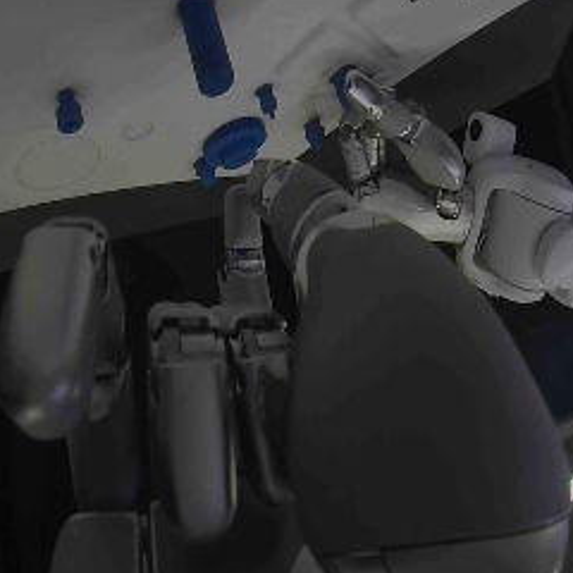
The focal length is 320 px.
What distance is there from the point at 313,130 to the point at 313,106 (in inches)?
1.29

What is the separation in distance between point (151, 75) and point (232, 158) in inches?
5.49

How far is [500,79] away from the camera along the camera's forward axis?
0.415m

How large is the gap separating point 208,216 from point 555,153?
143.1cm

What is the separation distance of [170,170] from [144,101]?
0.125 metres

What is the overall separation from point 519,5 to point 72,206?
1.501 ft

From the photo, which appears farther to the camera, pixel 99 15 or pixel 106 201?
pixel 106 201

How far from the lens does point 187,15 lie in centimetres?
11.8

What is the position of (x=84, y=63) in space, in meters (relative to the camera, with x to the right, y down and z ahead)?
(-0.096, -0.082, 0.121)

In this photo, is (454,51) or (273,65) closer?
(273,65)

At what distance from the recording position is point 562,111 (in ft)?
3.294

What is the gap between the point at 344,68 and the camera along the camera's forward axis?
0.243 meters

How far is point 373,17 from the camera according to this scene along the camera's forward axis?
0.188m

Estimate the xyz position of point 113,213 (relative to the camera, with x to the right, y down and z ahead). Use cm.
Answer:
(-19.4, -6.3, 32.9)

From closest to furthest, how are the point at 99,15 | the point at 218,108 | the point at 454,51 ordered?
the point at 99,15
the point at 218,108
the point at 454,51

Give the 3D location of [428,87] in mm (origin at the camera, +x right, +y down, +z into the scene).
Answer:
(182, -208, 361)

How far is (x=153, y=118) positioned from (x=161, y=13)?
0.314 feet

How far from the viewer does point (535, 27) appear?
26.7 centimetres

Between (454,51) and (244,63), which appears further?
(454,51)

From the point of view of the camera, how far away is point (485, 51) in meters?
0.303

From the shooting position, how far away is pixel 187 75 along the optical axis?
17.7 centimetres

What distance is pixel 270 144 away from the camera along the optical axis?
13.91 inches

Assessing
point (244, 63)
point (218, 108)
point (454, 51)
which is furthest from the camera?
point (454, 51)
